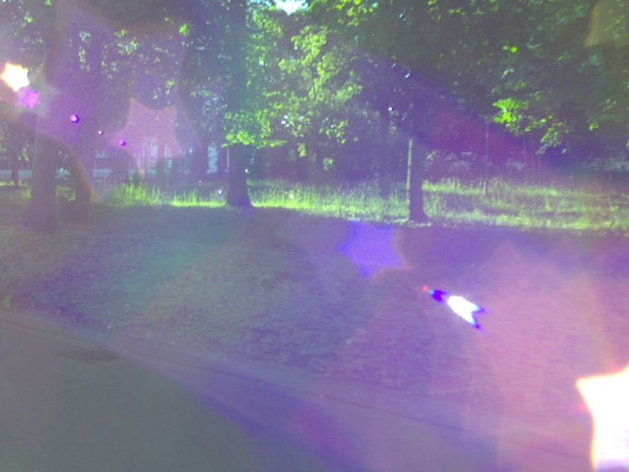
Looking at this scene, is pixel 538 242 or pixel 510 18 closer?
pixel 510 18

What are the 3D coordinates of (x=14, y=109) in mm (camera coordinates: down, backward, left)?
(-3564, -19494, 8776)

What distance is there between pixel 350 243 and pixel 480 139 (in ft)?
89.7

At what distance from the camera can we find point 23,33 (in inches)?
709

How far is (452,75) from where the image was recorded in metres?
9.03

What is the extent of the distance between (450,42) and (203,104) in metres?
8.96

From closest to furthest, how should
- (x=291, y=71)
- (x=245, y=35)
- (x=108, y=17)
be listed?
(x=108, y=17) → (x=245, y=35) → (x=291, y=71)

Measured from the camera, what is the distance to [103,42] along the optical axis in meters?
9.06

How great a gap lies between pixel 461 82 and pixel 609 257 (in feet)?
10.9

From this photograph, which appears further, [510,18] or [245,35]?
[245,35]

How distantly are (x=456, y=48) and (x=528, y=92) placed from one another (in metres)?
6.00

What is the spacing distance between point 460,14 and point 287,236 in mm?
6598

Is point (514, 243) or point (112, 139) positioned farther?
point (112, 139)

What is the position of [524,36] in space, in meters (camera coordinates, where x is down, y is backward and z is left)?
(-2.75, -10.55, -2.88)

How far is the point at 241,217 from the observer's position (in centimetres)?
1991

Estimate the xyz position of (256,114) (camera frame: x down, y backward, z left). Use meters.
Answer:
(-3.17, -19.09, 1.56)

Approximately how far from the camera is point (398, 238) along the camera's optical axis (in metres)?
13.0

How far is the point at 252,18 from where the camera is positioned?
14.4 metres

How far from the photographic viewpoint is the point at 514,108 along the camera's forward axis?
49.4 ft

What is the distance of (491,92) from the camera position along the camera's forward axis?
14.0 metres

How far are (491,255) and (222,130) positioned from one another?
375 inches

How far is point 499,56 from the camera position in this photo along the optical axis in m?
11.3

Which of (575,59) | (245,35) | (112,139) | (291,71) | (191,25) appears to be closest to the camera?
(575,59)
